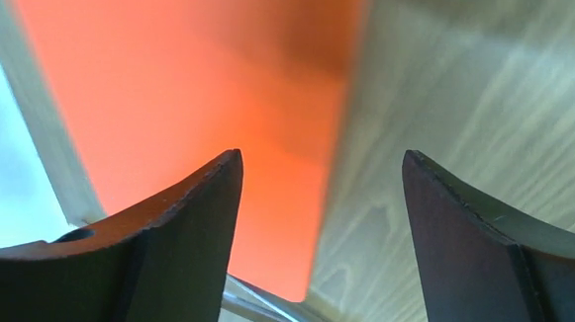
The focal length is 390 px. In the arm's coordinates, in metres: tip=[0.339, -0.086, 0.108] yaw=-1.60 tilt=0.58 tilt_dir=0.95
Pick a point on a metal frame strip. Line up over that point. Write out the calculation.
Metal frame strip: pixel (287, 315)
Going straight down, the gripper lands at: (398, 104)
Error right in the picture ≈ -0.105 m
Error up in the picture ≈ -0.293 m
Picture right, in the arm's axes = (cos(yaw), sin(yaw)) = (cos(-1.60), sin(-1.60)) = (-0.029, -1.000)
Picture up, in the arm's axes = (-sin(yaw), cos(yaw)) = (1.000, -0.029)
Move = error right × picture right + error up × picture up = -0.105 × (-0.029, -1.000) + (-0.293) × (1.000, -0.029) = (-0.290, 0.113) m
Target = tip + move = (0.339, -0.086) + (-0.290, 0.113) = (0.049, 0.027) m
Distance to move = √((-0.290)² + 0.113²) = 0.311 m
Lined up to begin with (within 0.02 m)? 0.311 ≥ 0.02, so no
